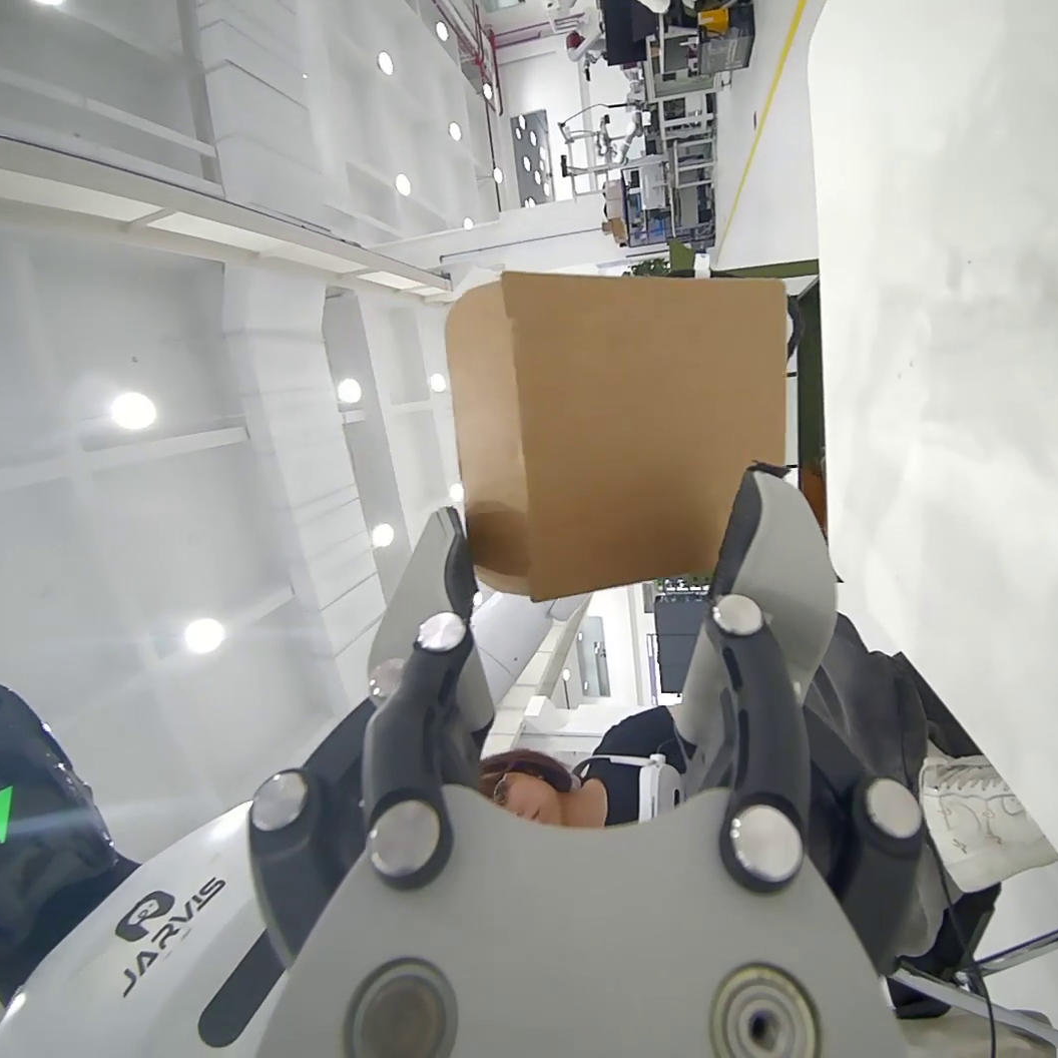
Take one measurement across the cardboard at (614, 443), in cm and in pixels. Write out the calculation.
Physical span ≈ 8.2 cm
Edge pixels: (613, 585), (616, 277)
Span in pixels = √((616 - 613)² + (585 - 277)²) = 308 px
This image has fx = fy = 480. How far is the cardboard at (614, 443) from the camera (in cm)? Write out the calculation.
Distance = focal length × physical span / span in pixels = 480 × 8.2 / 308 = 12.8 cm
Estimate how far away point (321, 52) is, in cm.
350.8
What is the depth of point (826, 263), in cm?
50.3
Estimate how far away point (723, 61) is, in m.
2.65
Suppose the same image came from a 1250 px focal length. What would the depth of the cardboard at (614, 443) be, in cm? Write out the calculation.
Distance = focal length × physical span / span in pixels = 1250 × 8.2 / 308 = 33.3 cm
